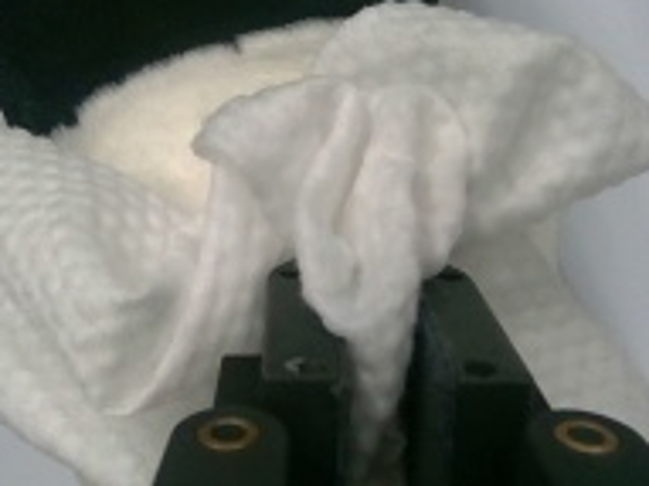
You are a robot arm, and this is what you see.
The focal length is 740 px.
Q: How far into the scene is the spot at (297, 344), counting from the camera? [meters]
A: Roughly 0.080m
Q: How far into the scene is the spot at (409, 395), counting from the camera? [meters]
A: Roughly 0.091m
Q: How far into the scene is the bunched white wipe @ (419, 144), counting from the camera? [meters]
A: Roughly 0.093m
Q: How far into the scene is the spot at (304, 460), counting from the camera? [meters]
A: Roughly 0.075m
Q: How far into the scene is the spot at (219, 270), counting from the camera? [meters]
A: Roughly 0.095m
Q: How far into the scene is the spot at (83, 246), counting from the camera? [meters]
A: Roughly 0.093m
